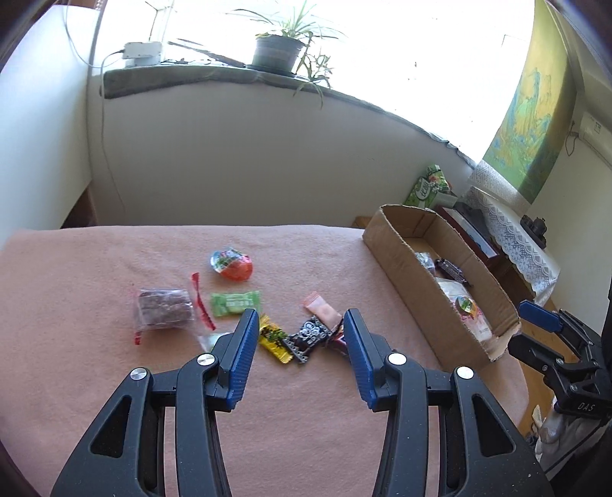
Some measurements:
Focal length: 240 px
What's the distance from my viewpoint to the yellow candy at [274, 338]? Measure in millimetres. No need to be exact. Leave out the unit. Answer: 198
